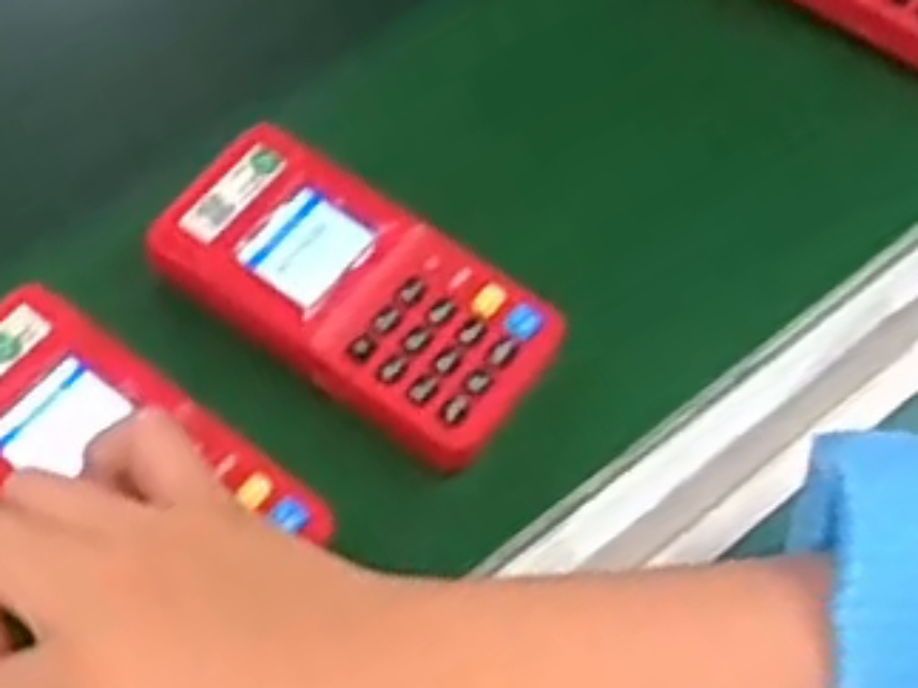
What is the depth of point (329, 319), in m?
0.487
